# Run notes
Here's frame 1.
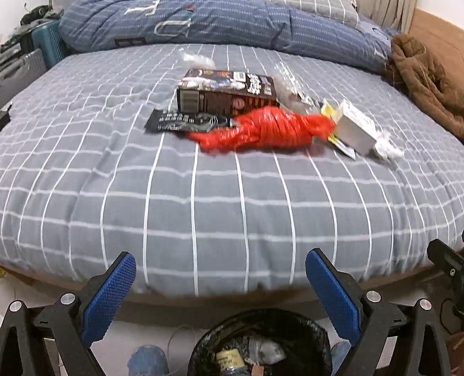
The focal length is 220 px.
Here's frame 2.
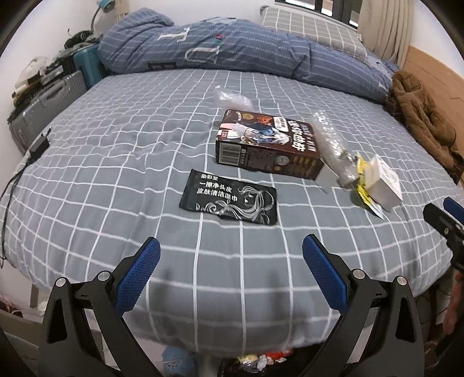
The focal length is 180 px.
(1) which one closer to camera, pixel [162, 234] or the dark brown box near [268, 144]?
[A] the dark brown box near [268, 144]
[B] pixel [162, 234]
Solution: B
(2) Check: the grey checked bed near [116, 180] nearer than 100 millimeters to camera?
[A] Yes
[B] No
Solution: B
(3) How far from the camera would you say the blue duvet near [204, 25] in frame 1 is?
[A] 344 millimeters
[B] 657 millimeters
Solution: B
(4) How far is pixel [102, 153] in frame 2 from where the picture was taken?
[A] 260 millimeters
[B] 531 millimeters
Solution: A
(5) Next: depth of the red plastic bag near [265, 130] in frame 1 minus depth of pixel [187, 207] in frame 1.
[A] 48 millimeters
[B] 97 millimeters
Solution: A
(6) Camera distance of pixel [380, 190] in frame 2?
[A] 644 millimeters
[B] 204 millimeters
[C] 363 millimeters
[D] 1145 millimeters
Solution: B
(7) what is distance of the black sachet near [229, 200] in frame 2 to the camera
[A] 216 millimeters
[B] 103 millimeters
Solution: A
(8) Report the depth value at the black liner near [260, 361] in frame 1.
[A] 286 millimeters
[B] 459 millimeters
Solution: B
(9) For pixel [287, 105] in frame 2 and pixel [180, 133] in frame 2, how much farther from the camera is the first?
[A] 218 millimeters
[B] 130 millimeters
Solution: B
